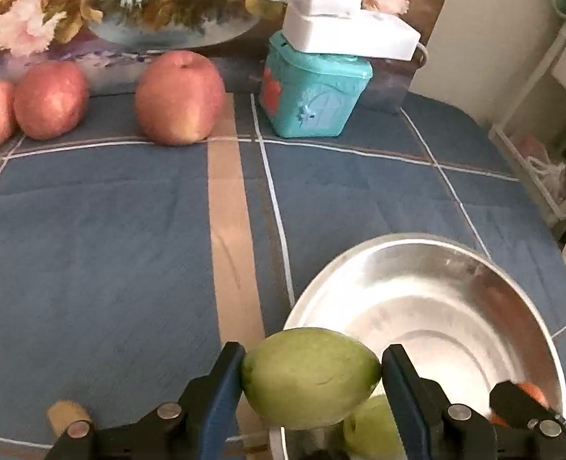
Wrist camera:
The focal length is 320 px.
Q: Taking depth into account, what's the distance between point 135,154 and point 257,354? Report lengths in meters.
A: 0.203
Q: What is the direct line distance between point 247,24 and point 415,133? Report lengths in meters.
A: 0.235
Q: camera distance: point 505,405 less than point 247,24?
A: yes
Q: Would you say point 415,133 sits under 0.9 metres away from the camera?
A: yes
Q: Say how far point 505,405 is from point 430,323. Report lengths in meters.
A: 0.096
